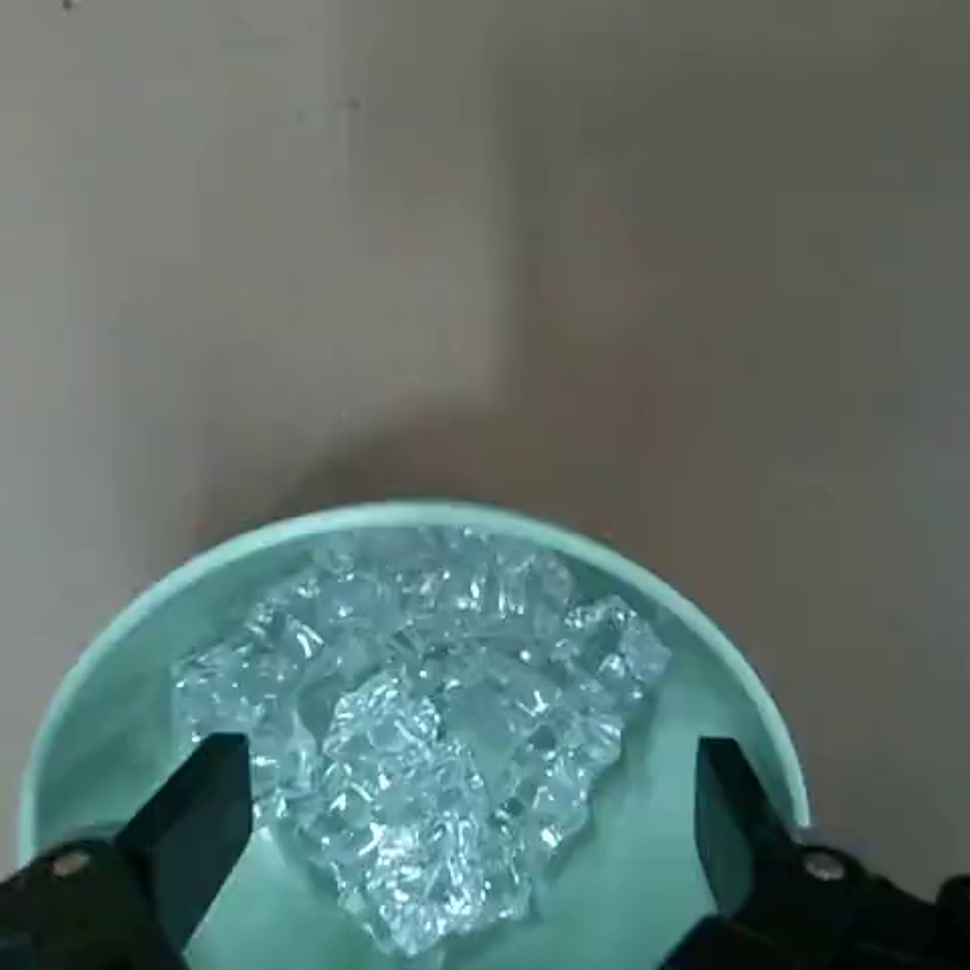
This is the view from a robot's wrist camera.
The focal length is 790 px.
Euclidean distance, fingertips → the small pale green bowl at pixel (93, 667)?
7.1 cm.
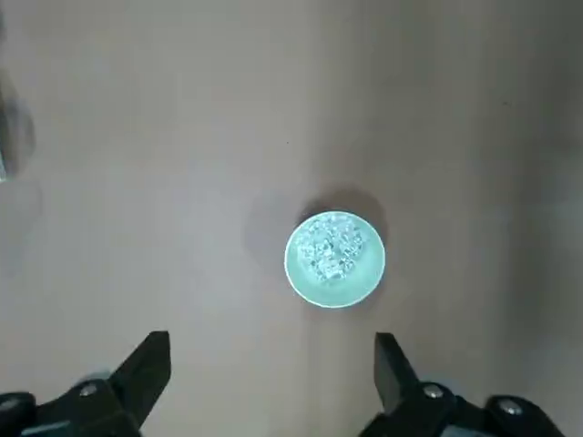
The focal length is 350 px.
Euclidean distance, fingertips → the ice cubes?
35.8 cm.
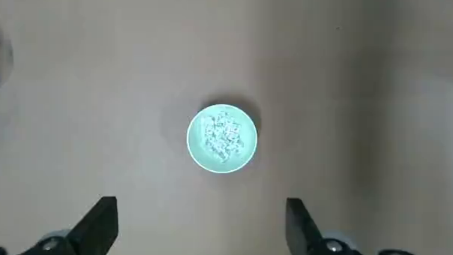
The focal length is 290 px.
Euclidean distance, fingertips → the small pale green bowl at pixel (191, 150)?
41.7 cm.
